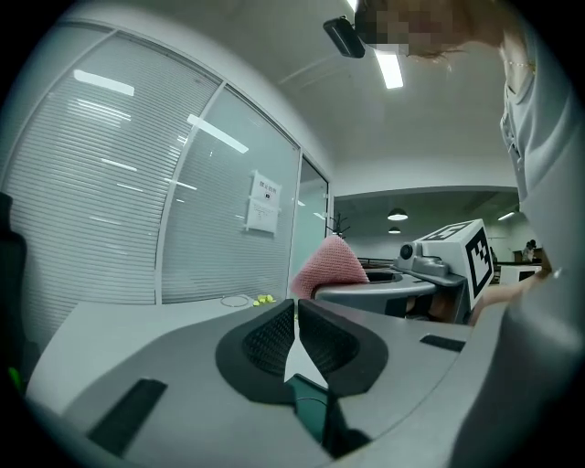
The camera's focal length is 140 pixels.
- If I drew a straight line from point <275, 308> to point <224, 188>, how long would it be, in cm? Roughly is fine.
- approx. 92 cm
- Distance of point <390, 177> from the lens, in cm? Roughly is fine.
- approx. 179 cm
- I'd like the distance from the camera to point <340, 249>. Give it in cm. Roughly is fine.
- approx. 12 cm
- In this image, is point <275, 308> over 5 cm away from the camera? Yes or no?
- yes
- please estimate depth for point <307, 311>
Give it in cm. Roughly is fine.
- approx. 9 cm
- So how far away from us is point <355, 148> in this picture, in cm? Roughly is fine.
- approx. 218 cm
